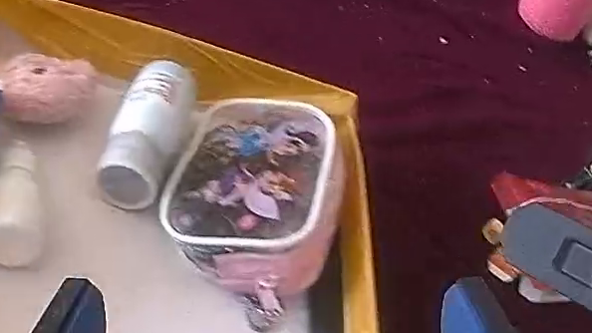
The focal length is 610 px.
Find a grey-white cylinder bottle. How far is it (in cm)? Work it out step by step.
Pixel: (144, 134)
Endpoints: (113, 120), (183, 151)
Size in pixels = sqrt((183 - 113)^2 + (151 - 120)^2) = 77 px
True size ≈ 3.5 cm
Depth = focal length * true size / size in pixels = 610 * 3.5 / 77 = 27.7 cm
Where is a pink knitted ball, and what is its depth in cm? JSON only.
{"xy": [49, 89], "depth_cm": 27.2}
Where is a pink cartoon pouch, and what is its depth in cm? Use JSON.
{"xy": [256, 193], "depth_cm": 25.6}
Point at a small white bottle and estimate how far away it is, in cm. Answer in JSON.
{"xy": [14, 205], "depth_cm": 21.8}
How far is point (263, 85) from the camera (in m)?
0.325
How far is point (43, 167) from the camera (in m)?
0.265
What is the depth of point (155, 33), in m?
0.312
